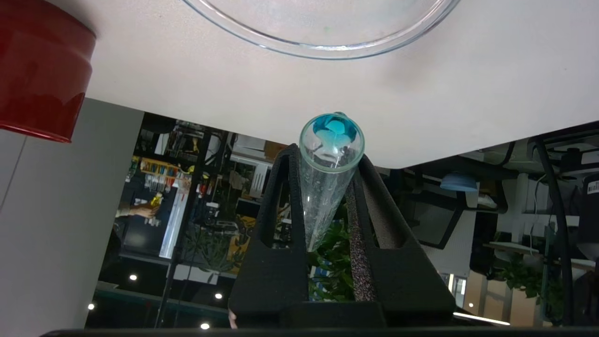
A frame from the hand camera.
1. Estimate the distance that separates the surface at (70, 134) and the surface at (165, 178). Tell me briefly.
Close to 226 cm.
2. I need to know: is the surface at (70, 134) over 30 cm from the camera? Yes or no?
no
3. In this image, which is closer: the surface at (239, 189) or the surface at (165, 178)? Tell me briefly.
The surface at (165, 178) is the nearer one.
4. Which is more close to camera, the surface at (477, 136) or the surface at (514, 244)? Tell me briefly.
The closer one is the surface at (477, 136).
